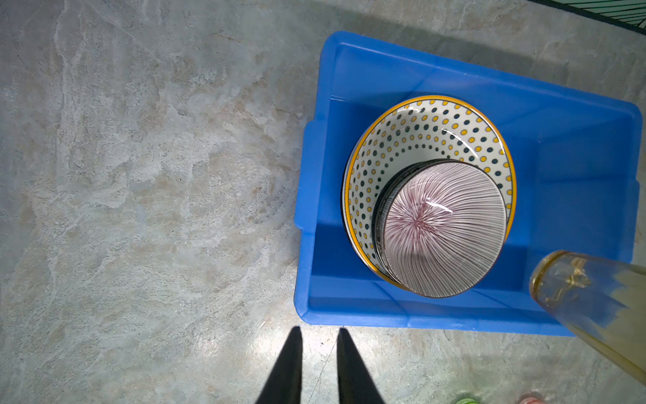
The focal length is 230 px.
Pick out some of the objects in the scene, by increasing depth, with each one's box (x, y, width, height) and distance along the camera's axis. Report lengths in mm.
- polka dot bowl: [342, 95, 174, 195]; 270 mm
- blue plastic bin: [294, 32, 348, 303]; 296 mm

